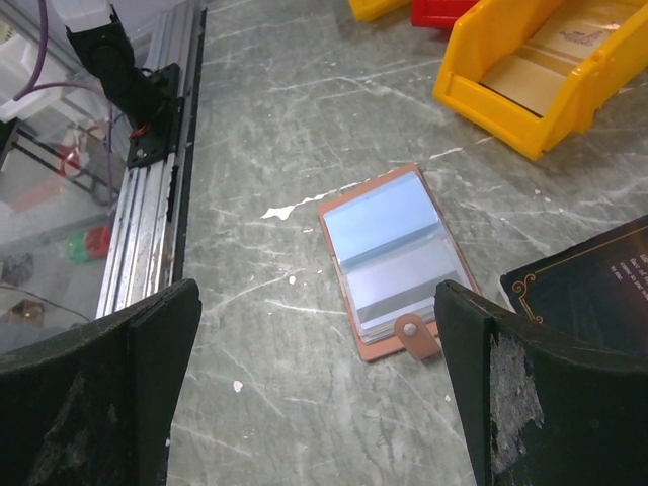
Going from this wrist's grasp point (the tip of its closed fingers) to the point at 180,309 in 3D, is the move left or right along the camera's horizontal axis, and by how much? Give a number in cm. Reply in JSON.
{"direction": "left", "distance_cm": 4.7}

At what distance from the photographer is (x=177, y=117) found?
1.912 ft

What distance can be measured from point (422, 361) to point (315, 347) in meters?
0.09

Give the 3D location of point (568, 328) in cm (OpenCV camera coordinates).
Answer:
(15.6, 5.8, 25.9)

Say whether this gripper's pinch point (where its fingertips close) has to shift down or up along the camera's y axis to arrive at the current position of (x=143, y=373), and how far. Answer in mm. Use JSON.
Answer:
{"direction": "down", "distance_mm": 18}

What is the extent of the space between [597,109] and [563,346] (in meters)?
0.34

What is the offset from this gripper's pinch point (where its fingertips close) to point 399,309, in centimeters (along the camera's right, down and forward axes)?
(5.7, 3.8, 16.6)

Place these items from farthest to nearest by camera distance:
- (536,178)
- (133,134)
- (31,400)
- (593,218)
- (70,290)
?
(133,134) → (70,290) → (536,178) → (593,218) → (31,400)

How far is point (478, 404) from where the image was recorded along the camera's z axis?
10.6 centimetres

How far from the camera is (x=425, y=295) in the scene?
0.31 m

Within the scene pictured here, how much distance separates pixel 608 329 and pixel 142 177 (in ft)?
1.82

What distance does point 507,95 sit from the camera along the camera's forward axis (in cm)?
36.1

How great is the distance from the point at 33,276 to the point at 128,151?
237 millimetres

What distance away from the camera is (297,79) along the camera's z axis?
0.51 m

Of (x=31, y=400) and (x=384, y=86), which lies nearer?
(x=31, y=400)

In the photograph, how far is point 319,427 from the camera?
0.31 m

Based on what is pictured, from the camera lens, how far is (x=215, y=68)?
60.6 cm

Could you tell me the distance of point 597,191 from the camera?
305 millimetres

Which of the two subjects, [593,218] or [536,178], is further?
[536,178]

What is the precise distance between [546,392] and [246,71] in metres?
0.59

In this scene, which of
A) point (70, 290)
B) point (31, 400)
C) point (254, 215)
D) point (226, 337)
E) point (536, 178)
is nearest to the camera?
point (31, 400)

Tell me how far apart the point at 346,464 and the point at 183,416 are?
163 millimetres

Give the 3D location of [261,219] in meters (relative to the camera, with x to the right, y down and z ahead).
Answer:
(-0.075, -0.023, 0.430)

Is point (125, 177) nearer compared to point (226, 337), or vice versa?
point (226, 337)

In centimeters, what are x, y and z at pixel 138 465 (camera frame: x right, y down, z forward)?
(-5.0, 5.8, 10.1)

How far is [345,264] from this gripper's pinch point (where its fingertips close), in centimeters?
20.4

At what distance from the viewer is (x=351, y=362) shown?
0.32 meters
